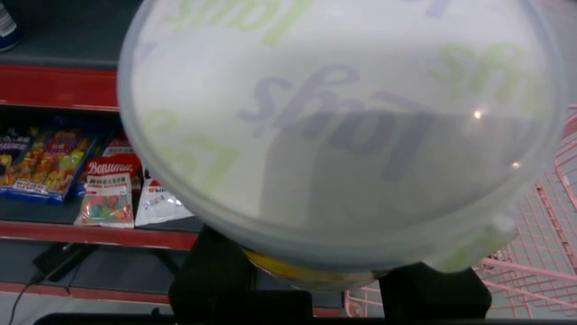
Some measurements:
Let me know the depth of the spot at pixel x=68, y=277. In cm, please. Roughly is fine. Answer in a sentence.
Seen from the camera, the spot at pixel x=68, y=277 lies at a depth of 96 centimeters.
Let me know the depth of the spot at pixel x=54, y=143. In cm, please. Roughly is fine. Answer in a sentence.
Seen from the camera, the spot at pixel x=54, y=143 lies at a depth of 72 centimeters.
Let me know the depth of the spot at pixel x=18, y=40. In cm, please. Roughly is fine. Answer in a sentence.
Seen from the camera, the spot at pixel x=18, y=40 lies at a depth of 31 centimeters.
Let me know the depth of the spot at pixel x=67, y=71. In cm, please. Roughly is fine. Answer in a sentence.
Seen from the camera, the spot at pixel x=67, y=71 lies at a depth of 29 centimeters.
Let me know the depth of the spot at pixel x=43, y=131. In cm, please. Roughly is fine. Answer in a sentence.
Seen from the camera, the spot at pixel x=43, y=131 lies at a depth of 74 centimeters.
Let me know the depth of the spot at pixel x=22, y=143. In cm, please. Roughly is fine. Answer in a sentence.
Seen from the camera, the spot at pixel x=22, y=143 lies at a depth of 73 centimeters.
